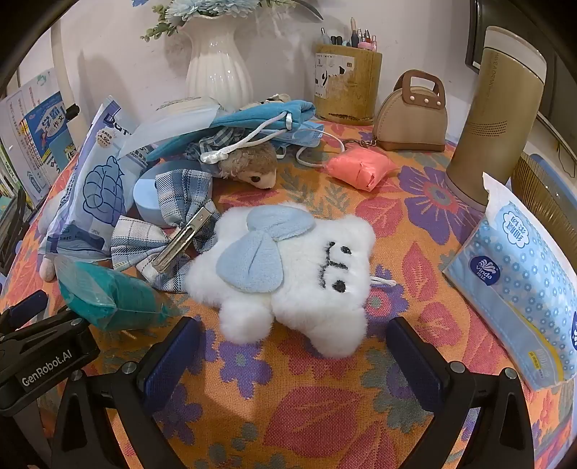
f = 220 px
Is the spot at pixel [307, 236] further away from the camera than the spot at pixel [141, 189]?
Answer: No.
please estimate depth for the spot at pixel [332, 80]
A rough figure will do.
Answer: I'd say 225 millimeters.
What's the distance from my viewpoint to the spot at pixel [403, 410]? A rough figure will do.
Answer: That's 83 millimeters.
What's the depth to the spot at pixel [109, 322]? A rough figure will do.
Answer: Around 70 millimeters.
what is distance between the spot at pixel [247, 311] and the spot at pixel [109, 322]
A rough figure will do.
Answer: Around 65 millimeters, point to point.
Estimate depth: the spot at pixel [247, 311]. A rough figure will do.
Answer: It's about 91 millimeters away.
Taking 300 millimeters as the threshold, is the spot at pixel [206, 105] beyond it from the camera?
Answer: No.
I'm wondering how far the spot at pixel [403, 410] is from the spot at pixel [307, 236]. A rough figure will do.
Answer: Around 103 millimeters.
